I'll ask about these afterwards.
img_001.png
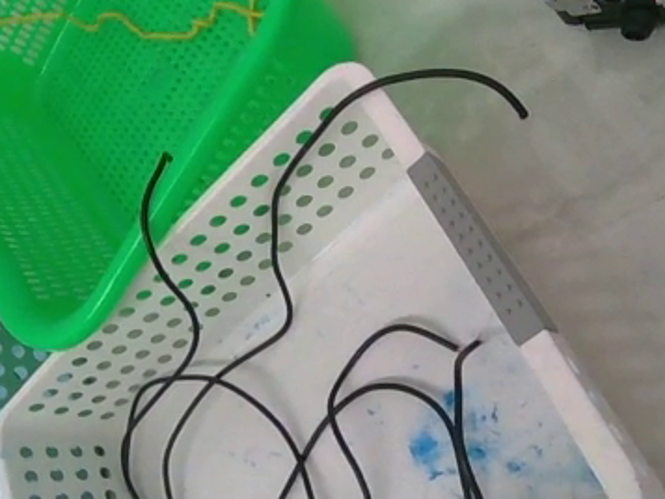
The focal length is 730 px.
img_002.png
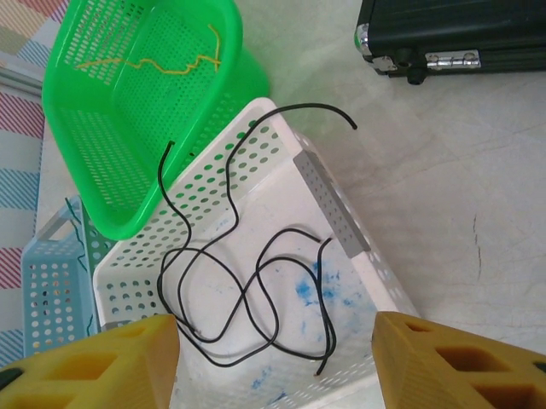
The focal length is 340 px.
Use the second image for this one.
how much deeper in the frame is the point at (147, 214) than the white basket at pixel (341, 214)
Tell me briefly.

It's 4.1 inches farther away.

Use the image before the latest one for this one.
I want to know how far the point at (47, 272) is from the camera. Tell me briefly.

Close to 16.8 inches.

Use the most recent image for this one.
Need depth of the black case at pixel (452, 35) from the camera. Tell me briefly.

Close to 7.9 inches.

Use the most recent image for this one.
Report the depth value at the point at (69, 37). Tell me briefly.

Looks like 19.3 inches.

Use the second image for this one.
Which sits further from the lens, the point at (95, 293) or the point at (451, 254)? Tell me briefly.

The point at (95, 293) sits farther back.

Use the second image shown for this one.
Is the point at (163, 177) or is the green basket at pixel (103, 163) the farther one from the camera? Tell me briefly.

It's the green basket at pixel (103, 163).

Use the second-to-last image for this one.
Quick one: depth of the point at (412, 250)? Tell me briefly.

I'd estimate 14.1 inches.

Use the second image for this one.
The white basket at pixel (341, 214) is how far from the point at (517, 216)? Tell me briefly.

Best guess: 4.8 inches.

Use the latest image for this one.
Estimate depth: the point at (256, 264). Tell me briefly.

13.1 inches.

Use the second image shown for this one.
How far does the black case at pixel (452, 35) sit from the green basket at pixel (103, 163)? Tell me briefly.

Just about 15.9 inches.

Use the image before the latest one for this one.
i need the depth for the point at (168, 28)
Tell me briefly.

Roughly 20.6 inches.

